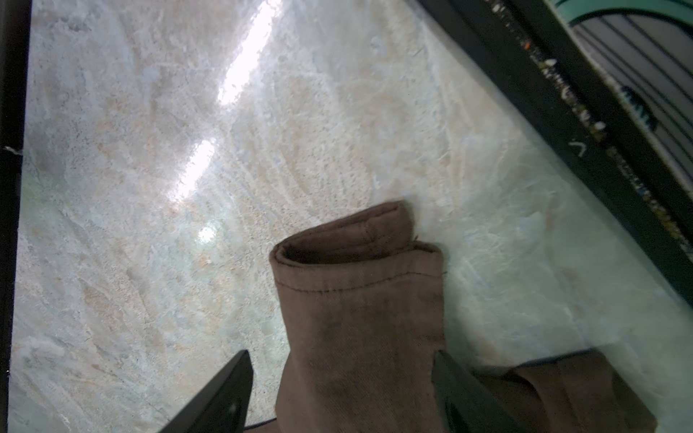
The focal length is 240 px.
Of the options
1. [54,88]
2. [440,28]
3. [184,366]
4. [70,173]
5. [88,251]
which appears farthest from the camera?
[184,366]

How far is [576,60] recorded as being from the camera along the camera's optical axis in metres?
0.144

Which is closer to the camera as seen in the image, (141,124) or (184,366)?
(141,124)

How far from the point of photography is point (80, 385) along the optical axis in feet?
1.003

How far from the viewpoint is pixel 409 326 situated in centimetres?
15.8

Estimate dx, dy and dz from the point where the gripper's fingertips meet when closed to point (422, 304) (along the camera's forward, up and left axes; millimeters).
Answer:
(60, 2, -52)

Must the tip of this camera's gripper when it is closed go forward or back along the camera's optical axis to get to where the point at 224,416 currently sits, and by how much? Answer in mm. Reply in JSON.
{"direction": "back", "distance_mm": 22}

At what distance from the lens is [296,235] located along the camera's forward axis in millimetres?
160

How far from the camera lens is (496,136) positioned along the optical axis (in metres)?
0.123

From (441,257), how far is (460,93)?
8.1 cm

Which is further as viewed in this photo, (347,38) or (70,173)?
(70,173)

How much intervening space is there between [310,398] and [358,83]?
0.551 ft

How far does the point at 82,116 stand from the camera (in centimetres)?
15.2

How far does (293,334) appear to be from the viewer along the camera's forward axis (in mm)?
139

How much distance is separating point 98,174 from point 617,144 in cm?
35.3

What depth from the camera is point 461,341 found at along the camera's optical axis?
0.595 feet

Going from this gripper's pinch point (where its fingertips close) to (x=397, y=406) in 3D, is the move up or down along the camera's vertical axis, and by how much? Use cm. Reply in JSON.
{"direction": "down", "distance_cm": 5.9}

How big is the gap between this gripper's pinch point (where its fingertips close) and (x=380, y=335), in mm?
64

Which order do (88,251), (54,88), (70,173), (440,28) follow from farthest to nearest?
(88,251) > (70,173) > (54,88) > (440,28)

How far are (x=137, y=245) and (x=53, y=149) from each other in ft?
0.253

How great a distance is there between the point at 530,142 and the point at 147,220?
0.810 ft

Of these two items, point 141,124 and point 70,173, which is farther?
point 70,173

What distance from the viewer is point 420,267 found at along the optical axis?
0.139m

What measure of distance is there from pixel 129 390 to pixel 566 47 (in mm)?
503

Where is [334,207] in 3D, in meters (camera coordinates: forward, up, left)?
(0.152, 0.008, 0.005)

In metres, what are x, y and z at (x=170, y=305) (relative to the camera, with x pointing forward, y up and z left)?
(0.214, -0.068, 0.151)

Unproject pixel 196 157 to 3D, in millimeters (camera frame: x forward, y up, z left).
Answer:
(152, 38, 90)
